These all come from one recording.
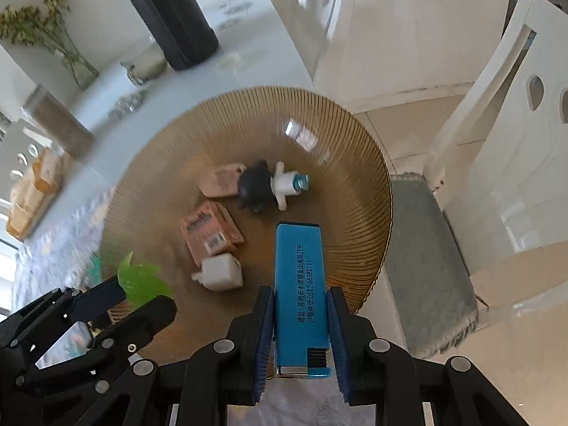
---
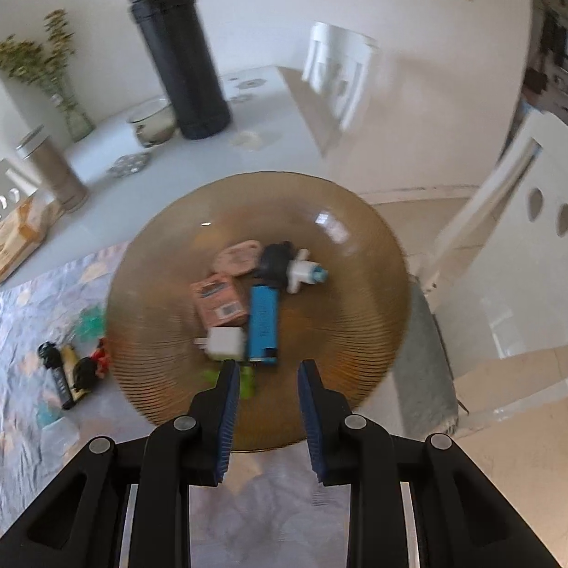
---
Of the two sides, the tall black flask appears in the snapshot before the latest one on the left.
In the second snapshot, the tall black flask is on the left.
